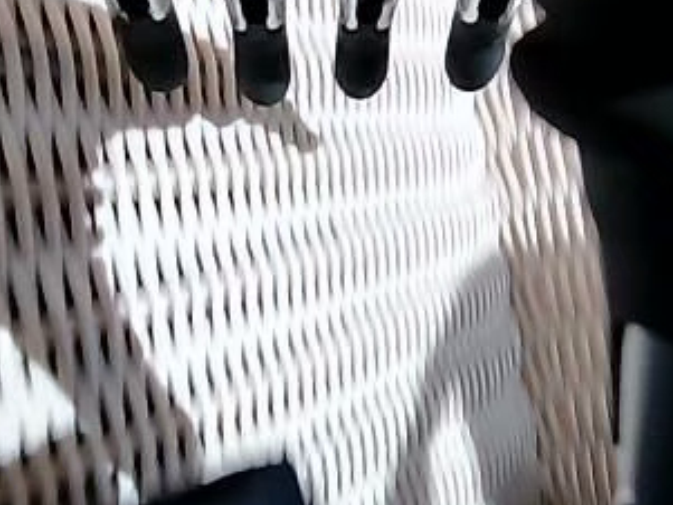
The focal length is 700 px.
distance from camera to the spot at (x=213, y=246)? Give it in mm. Estimated at 177 mm.
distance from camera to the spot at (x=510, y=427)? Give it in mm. Estimated at 274 mm.
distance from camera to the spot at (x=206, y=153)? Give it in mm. Estimated at 179 mm.
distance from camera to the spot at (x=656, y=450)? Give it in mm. Estimated at 79 mm.
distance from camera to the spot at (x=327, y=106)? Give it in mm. Estimated at 216 mm.
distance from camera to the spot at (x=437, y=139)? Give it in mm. Estimated at 257 mm.
